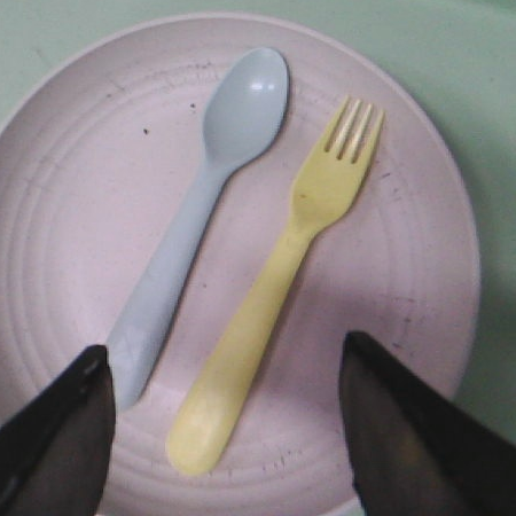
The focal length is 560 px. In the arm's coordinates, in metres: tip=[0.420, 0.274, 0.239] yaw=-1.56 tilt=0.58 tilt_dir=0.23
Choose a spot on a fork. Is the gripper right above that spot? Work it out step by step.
Fork: pixel (270, 310)
Spot straight below the gripper: (273, 363)
Error right in the image ≈ 0.000 m
Error up in the image ≈ 0.020 m
Image right, in the arm's axes = (cos(yaw), sin(yaw)) = (cos(-1.56), sin(-1.56)) = (0.011, -1.000)
Image up, in the arm's axes = (-sin(yaw), cos(yaw)) = (1.000, 0.011)
Move = error right × image right + error up × image up = 0.000 × (0.011, -1.000) + 0.020 × (1.000, 0.011) = (0.020, 0.000) m
Target = tip + move = (0.420, 0.274) + (0.020, 0.000) = (0.440, 0.274) m
Distance to move = √(0.020² + 0.000²) = 0.02000 m
Lined up (within 0.02 m)? 0.02000 ≥ 0.02, so no
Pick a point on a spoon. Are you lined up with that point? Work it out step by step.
Spoon: pixel (190, 228)
Spot straight below the gripper: (273, 363)
Error right in the image ≈ -0.030 m
Error up in the image ≈ 0.053 m
Image right, in the arm's axes = (cos(yaw), sin(yaw)) = (cos(-1.56), sin(-1.56)) = (0.011, -1.000)
Image up, in the arm's axes = (-sin(yaw), cos(yaw)) = (1.000, 0.011)
Move = error right × image right + error up × image up = -0.030 × (0.011, -1.000) + 0.053 × (1.000, 0.011) = (0.053, 0.031) m
Target = tip + move = (0.420, 0.274) + (0.053, 0.031) = (0.473, 0.305) m
Distance to move = √(0.053² + 0.031²) = 0.061 m
Lined up (within 0.02 m)? 0.061 ≥ 0.02, so no
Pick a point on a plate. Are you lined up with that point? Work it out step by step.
Plate: pixel (41, 252)
Spot straight below the gripper: (273, 363)
Error right in the image ≈ -0.093 m
Error up in the image ≈ 0.047 m
Image right, in the arm's axes = (cos(yaw), sin(yaw)) = (cos(-1.56), sin(-1.56)) = (0.011, -1.000)
Image up, in the arm's axes = (-sin(yaw), cos(yaw)) = (1.000, 0.011)
Move = error right × image right + error up × image up = -0.093 × (0.011, -1.000) + 0.047 × (1.000, 0.011) = (0.046, 0.094) m
Target = tip + move = (0.420, 0.274) + (0.046, 0.094) = (0.466, 0.368) m
Distance to move = √(0.046² + 0.094²) = 0.105 m
Lined up (within 0.02 m)? 0.105 ≥ 0.02, so no
